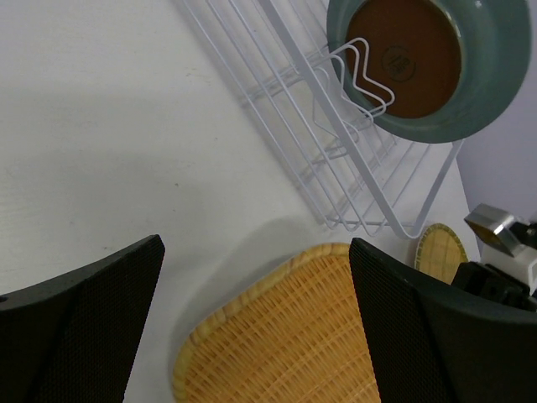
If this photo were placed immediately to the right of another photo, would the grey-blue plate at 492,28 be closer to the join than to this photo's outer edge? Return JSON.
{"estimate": "no"}
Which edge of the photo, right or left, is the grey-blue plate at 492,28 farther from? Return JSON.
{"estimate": "left"}
